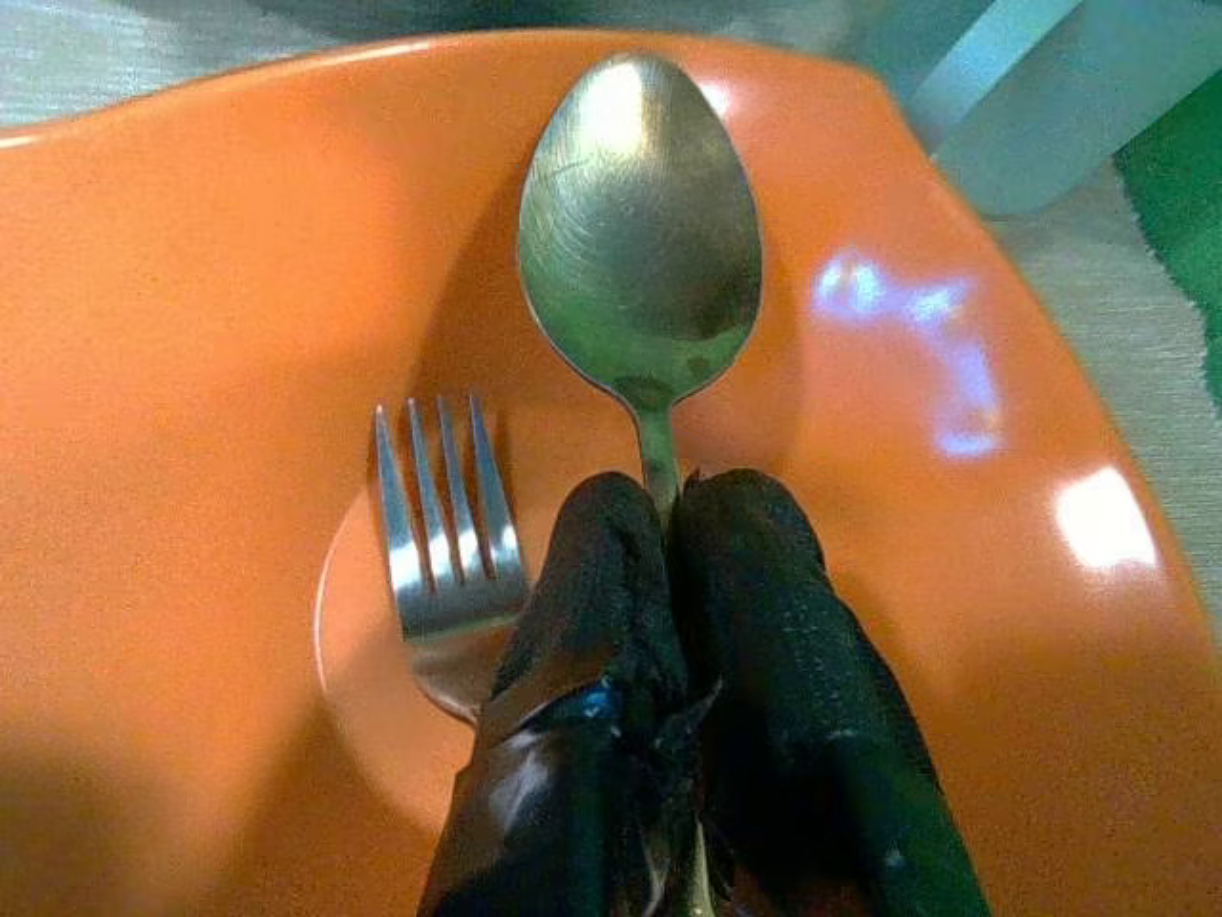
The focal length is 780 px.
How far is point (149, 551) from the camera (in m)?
0.125
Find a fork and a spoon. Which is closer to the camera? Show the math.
Fork: pixel (461, 591), depth ≈ 14.4 cm
Spoon: pixel (638, 234), depth ≈ 12.2 cm
Compare the depths: 12.2 < 14.4
Closer to the camera: spoon
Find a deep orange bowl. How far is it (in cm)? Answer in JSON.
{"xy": [252, 256], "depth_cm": 12.9}
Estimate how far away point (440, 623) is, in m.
0.142
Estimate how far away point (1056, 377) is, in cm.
14.6
